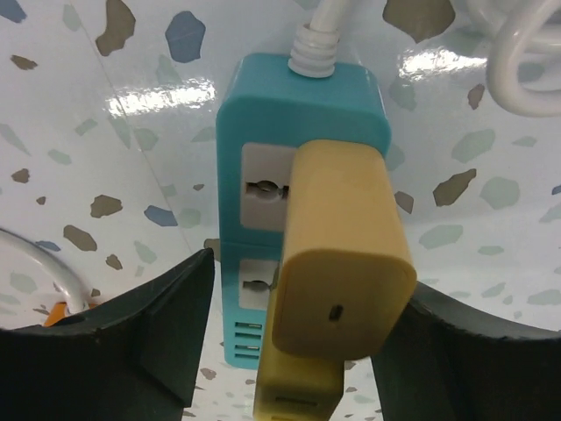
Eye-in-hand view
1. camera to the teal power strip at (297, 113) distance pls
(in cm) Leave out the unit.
9.0
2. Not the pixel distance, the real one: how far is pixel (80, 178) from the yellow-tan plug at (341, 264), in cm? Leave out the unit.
13.0
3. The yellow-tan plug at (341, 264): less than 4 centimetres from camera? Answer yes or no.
No
